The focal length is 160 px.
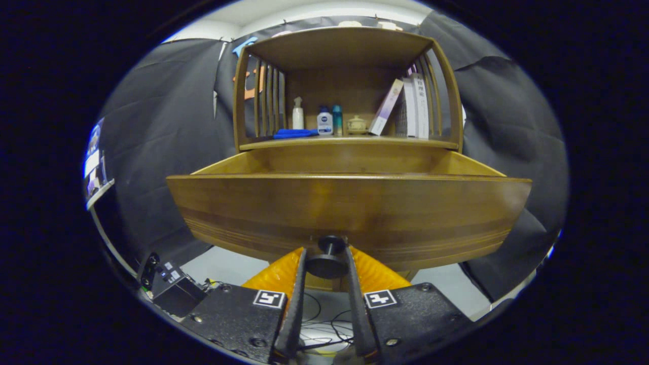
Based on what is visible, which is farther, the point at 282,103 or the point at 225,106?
the point at 225,106

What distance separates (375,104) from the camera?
0.573 metres

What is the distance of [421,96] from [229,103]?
1160 mm

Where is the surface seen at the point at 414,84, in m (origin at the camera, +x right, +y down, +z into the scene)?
(0.276, -0.372, 0.370)

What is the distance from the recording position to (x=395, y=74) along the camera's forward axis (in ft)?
1.633

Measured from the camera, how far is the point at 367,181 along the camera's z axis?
131mm

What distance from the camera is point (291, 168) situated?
1.428ft

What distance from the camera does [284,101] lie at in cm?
58.8

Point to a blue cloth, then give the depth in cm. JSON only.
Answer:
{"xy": [295, 133], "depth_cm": 52.5}

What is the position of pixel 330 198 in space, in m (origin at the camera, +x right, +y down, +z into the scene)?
(0.002, 0.014, 0.140)

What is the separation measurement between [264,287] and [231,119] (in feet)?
4.065

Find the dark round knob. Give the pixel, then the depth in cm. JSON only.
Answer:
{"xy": [327, 261], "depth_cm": 11.1}

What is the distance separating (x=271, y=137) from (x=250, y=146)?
176 millimetres

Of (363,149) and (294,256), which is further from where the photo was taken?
(363,149)

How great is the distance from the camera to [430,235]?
0.146m

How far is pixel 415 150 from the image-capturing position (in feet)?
1.205

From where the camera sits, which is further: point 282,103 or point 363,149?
point 282,103

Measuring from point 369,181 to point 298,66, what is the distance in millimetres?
683

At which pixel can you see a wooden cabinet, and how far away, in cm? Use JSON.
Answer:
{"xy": [350, 86], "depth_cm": 55.6}

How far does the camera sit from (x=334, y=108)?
1.881ft
